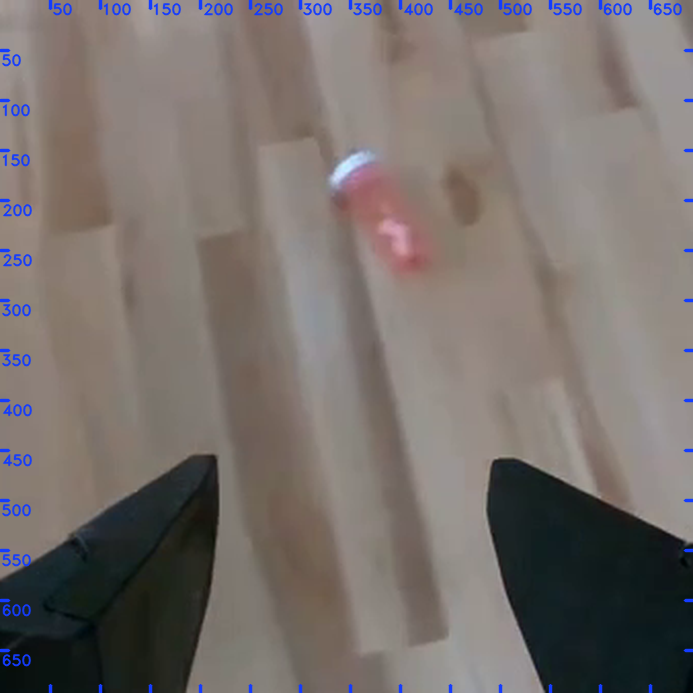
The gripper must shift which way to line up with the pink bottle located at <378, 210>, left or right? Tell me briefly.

Confirmed: right.

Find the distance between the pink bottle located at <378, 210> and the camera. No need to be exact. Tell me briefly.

Looks like 14 inches.

